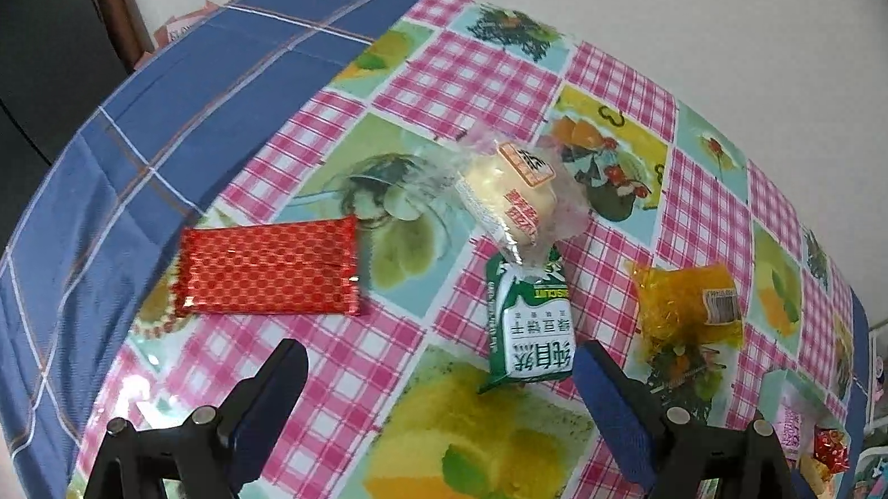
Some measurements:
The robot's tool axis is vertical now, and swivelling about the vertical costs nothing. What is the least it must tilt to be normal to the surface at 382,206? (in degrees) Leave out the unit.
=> 0
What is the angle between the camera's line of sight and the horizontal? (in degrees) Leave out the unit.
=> 65
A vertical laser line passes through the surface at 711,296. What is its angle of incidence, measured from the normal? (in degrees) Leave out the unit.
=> 2
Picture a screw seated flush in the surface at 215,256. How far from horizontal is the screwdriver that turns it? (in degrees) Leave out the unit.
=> 88
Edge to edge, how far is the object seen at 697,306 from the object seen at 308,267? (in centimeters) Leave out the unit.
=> 16.6
